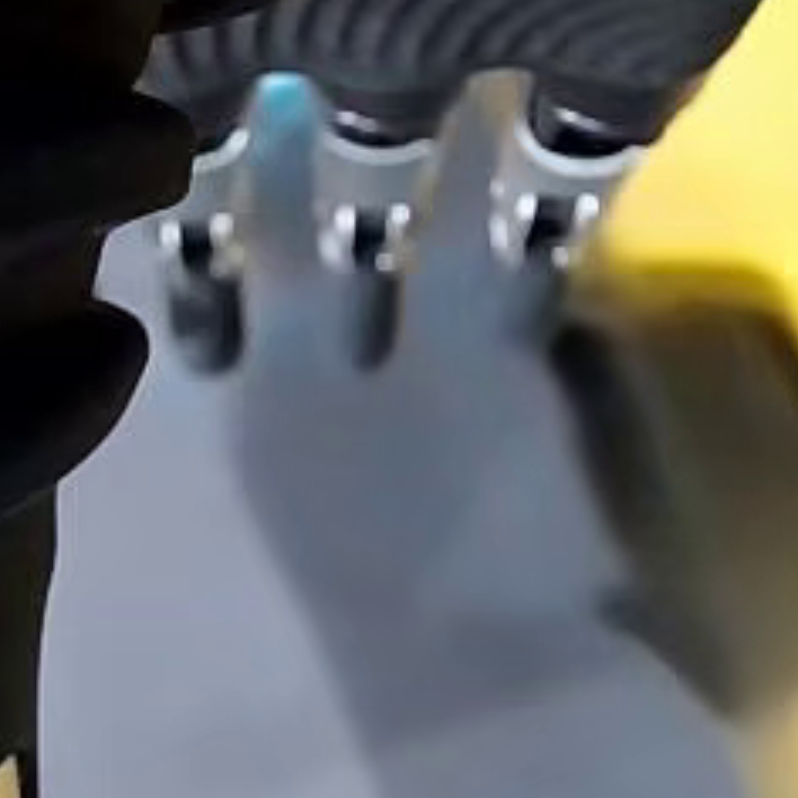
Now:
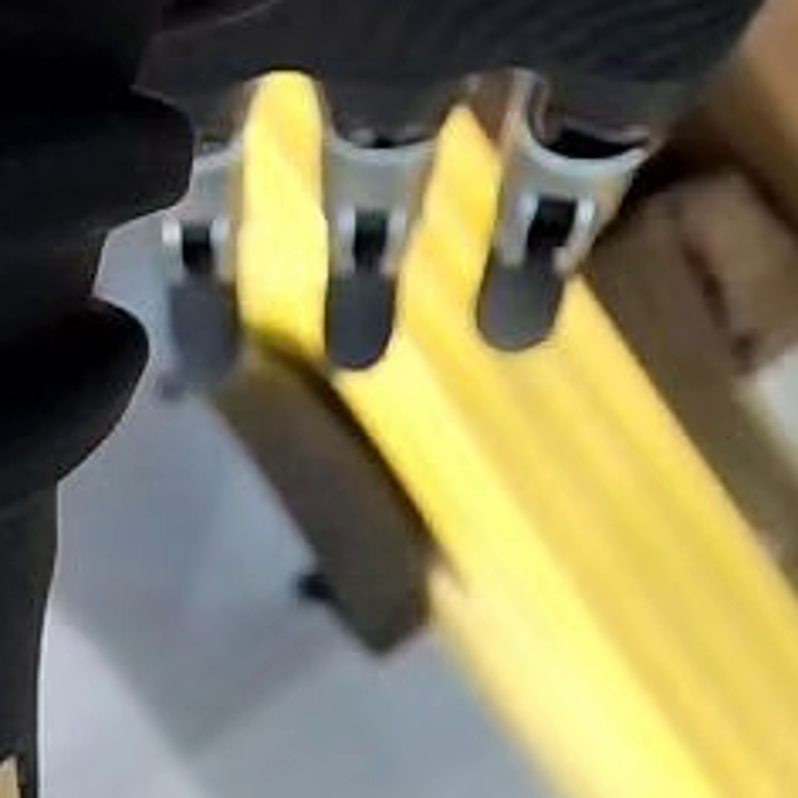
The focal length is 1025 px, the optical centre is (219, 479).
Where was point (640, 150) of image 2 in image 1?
on the gripper
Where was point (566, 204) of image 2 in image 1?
on the gripper
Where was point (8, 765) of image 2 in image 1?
on the gripper
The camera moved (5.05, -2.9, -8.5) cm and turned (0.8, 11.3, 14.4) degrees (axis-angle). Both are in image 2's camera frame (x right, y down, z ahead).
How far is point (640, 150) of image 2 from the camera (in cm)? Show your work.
In image 1: it moves with the camera, so can't triangulate
Estimated depth: about 13.4 cm
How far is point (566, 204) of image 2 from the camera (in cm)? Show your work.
In image 1: it moves with the camera, so can't triangulate
Estimated depth: about 14.7 cm
